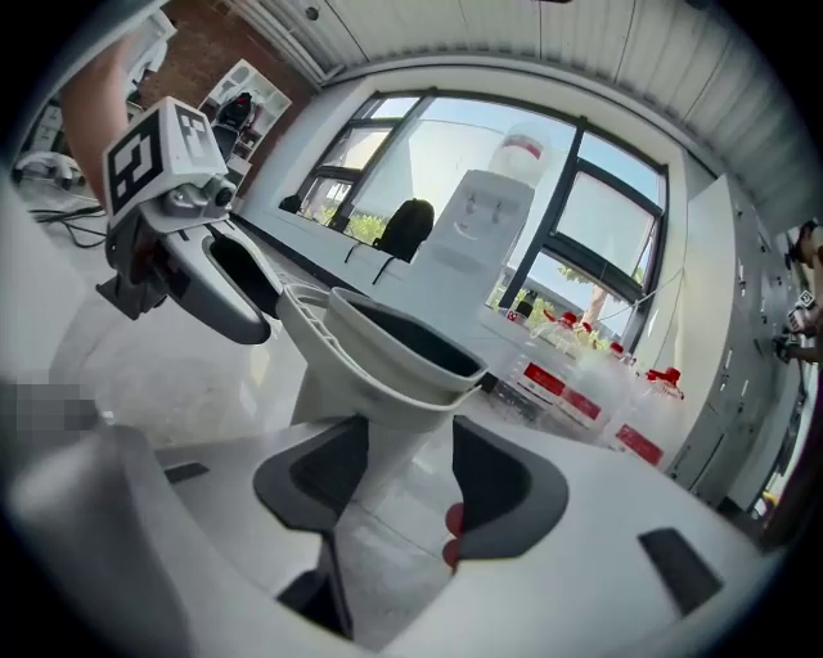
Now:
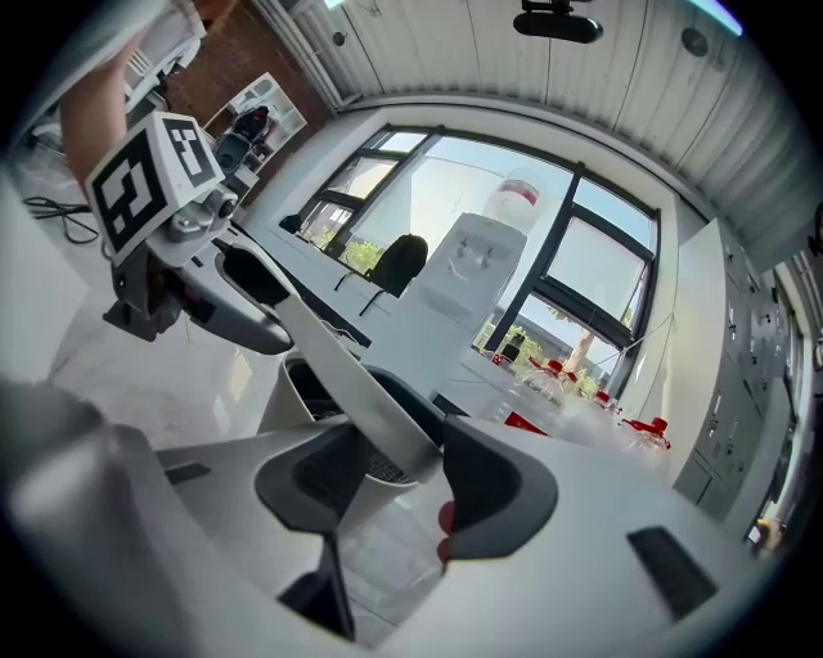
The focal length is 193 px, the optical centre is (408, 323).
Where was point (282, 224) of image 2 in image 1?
[281, 206]
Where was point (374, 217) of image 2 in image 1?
[374, 187]
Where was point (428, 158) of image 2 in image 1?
[424, 121]
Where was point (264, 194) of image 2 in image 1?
[258, 180]
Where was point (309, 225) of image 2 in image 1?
[309, 204]
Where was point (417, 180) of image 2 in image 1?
[414, 145]
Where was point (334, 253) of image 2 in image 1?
[339, 227]
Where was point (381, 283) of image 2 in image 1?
[390, 250]
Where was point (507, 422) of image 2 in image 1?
[525, 373]
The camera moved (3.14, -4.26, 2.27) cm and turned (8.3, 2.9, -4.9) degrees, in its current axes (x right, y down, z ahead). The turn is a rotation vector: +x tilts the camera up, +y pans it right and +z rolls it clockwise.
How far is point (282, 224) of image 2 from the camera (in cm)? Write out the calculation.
In image 1: (281, 206)
Lens distortion: too large to triangulate
Depth: about 194.1 cm
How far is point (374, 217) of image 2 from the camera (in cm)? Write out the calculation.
In image 1: (374, 187)
Lens distortion: too large to triangulate
Depth: about 178.4 cm
